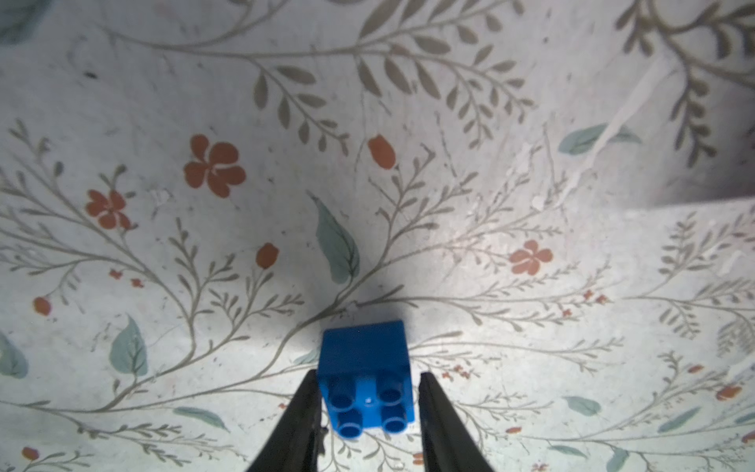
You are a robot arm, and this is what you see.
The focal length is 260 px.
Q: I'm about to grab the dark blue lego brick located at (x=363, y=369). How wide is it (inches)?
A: 1.2in
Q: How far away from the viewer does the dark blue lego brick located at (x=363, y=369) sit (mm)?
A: 86mm
